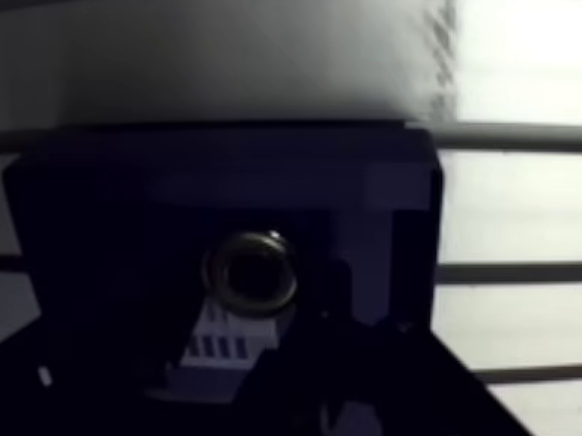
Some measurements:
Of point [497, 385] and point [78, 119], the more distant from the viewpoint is point [497, 385].
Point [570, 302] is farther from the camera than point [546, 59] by 3.9 cm.
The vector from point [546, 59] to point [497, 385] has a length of 13.1 cm.
